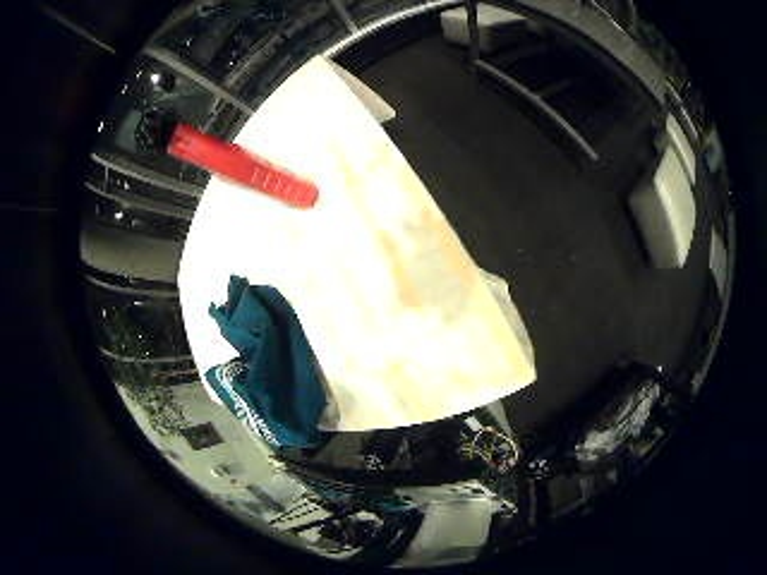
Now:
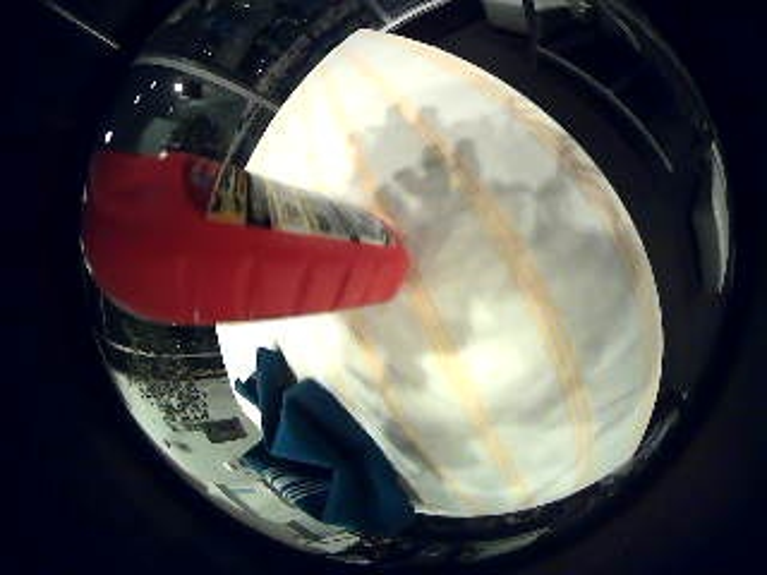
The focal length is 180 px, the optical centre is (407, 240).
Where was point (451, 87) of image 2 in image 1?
[346, 113]
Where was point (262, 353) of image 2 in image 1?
[233, 277]
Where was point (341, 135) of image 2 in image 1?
[293, 139]
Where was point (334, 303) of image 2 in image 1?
[280, 192]
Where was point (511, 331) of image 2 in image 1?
[349, 213]
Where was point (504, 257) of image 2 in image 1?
[347, 184]
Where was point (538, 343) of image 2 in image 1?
[359, 216]
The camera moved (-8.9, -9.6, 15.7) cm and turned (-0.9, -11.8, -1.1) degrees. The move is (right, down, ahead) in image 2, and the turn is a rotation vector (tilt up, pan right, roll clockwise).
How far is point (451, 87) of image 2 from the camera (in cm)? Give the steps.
In image 1: (346, 113)
Lens distortion: too large to triangulate
Estimated depth ≈ 13.0 cm
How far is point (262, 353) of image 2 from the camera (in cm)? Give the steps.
In image 1: (233, 277)
Lens distortion: too large to triangulate
Estimated depth ≈ 18.2 cm
